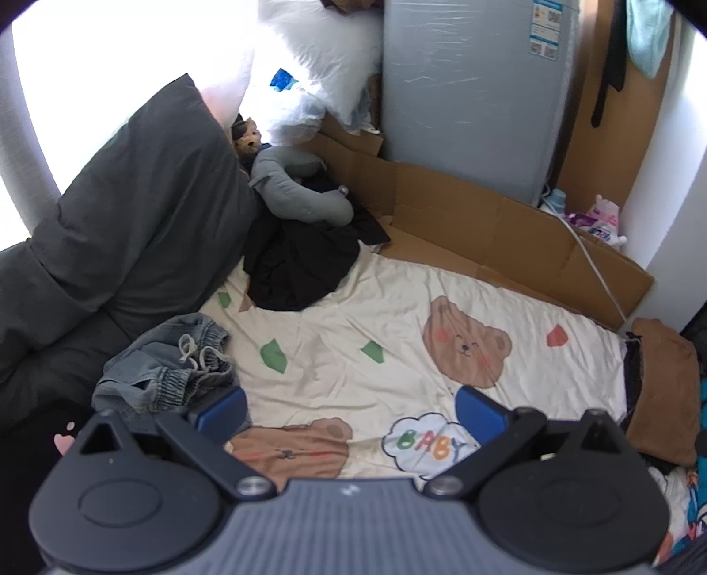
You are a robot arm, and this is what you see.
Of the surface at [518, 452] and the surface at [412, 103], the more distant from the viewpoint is the surface at [412, 103].
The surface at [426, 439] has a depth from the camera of 22 in.
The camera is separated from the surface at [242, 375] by 25 in.
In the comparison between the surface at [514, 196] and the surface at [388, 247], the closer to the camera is the surface at [514, 196].
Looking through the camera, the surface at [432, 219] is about 34 in away.
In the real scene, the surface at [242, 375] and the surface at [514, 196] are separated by 30 in, point to point.
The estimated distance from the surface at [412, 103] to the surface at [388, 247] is 16 in.
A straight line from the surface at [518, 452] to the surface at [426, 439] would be 20 in long.
